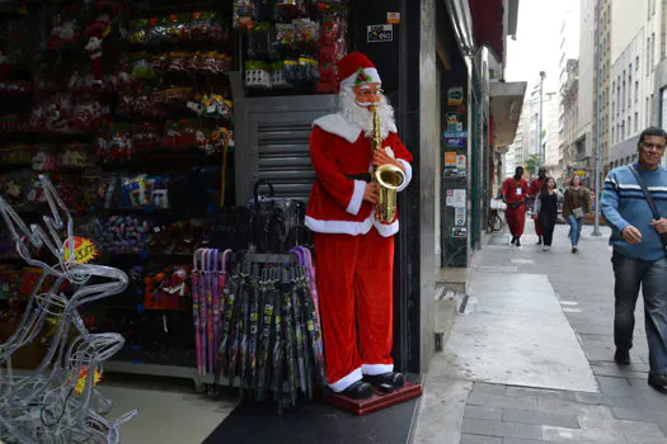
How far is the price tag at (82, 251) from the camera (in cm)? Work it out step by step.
Opposite edges: (63, 249), (97, 249)
Actual size: about 13.4 cm
Size in pixels = 97 - 63 = 34 px
Focal length: about 580 px
Distance = focal length * actual size / size in pixels = 580 * 13.4 / 34 = 228.6 cm
